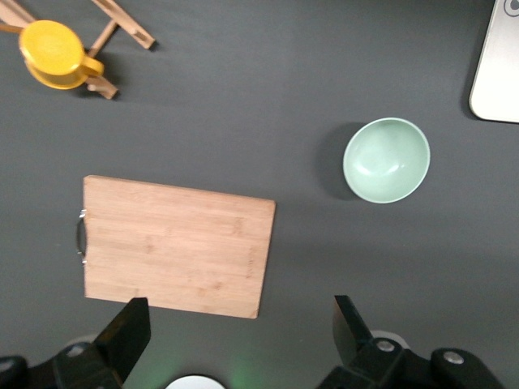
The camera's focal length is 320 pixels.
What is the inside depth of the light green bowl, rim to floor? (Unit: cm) 4.5 cm
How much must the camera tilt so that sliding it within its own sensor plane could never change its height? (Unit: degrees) 14°
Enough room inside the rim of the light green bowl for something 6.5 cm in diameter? yes
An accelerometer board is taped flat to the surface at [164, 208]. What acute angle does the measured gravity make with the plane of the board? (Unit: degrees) 90°
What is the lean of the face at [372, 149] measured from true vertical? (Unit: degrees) 89°
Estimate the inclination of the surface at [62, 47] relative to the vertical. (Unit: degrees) 63°
